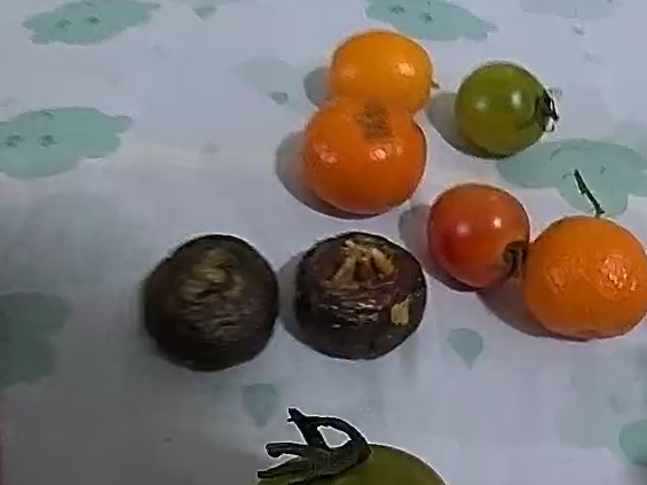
Q: Want the red tomato located at (476,228) farther from the image centre? Push it from which side, left or right? Answer in JSON.
A: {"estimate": "left"}
Q: Hit the red tomato located at (476,228) from its right side, as seen in the image: would it move toward the picture's middle? Answer in JSON.
A: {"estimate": "yes"}
